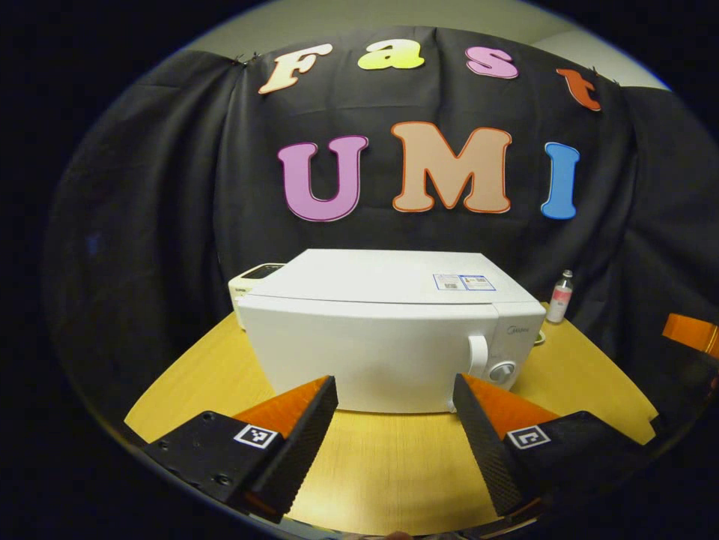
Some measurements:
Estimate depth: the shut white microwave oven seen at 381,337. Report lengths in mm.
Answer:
267 millimetres
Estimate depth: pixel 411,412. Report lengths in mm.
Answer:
332 millimetres
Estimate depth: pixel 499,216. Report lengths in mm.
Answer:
606 millimetres
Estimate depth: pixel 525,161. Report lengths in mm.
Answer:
518 millimetres
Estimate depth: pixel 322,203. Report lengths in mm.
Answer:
722 millimetres
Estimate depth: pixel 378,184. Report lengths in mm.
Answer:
646 millimetres
